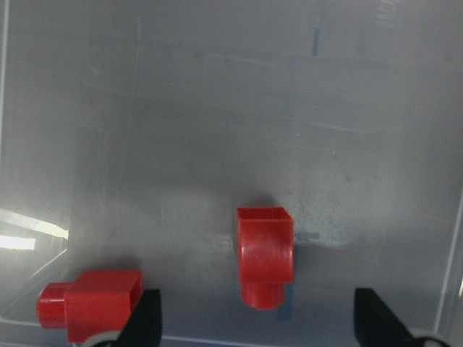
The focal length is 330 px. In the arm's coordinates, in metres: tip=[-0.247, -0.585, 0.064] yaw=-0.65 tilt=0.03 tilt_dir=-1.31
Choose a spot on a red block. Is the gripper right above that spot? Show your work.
Red block: at (265, 263)
Where the gripper would land: (254, 271)
Gap right in the image ≈ 0.007 m
Gap up in the image ≈ 0.004 m
Image right, in the arm's axes = (cos(yaw), sin(yaw)) = (cos(-0.65), sin(-0.65)) = (0.796, -0.605)
Image up, in the arm's axes = (-sin(yaw), cos(yaw)) = (0.605, 0.796)
Move = gap right * image right + gap up * image up = 0.007 * (0.796, -0.605) + 0.004 * (0.605, 0.796) = (0.008, -0.001) m
New position = tip + move = (-0.247, -0.585) + (0.008, -0.001) = (-0.239, -0.586) m
Length of the move = sqrt(0.008^2 + (-0.001)^2) = 0.008 m
Lined up (within 0.02 m)? 0.008 < 0.02, so yes
